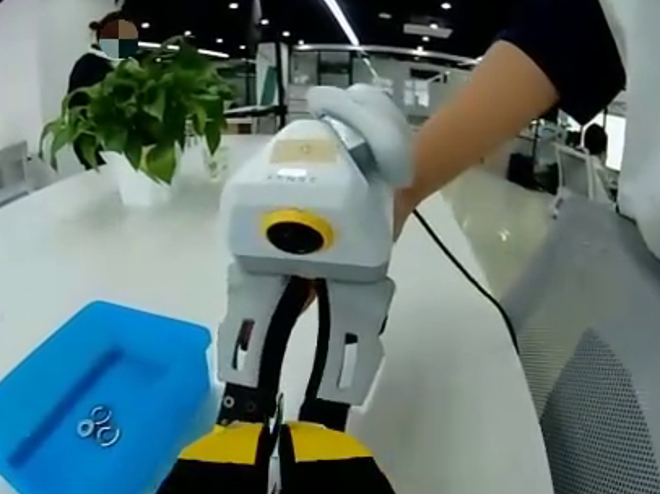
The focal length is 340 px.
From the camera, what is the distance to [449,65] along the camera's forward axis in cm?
506.4

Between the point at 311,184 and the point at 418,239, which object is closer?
the point at 311,184

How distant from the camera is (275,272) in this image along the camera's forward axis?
166mm

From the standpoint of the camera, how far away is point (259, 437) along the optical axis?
0.313 ft

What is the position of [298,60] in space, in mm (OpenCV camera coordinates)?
(-416, -3125, 5148)

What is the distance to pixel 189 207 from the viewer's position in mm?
621

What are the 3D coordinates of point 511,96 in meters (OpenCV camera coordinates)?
(0.146, -0.117, 0.224)

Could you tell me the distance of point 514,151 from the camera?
4848 mm

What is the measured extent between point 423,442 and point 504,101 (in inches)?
10.07

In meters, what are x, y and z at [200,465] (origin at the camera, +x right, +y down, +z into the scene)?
(-0.031, 0.056, 0.070)

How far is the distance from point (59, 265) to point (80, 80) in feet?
4.032

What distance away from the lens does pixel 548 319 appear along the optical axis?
315mm

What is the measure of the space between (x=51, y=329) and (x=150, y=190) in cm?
40.7

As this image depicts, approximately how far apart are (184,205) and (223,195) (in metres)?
0.558

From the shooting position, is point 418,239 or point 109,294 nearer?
point 109,294

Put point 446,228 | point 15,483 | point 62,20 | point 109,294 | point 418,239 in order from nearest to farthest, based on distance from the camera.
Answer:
1. point 15,483
2. point 109,294
3. point 418,239
4. point 446,228
5. point 62,20

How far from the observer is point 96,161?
548mm

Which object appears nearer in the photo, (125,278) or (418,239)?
(125,278)

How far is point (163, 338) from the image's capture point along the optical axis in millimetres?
233

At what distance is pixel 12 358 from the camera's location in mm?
212

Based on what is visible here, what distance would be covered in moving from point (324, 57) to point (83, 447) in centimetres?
593.4

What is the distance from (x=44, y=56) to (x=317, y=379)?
11.259ft

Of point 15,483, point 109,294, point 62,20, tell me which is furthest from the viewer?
point 62,20
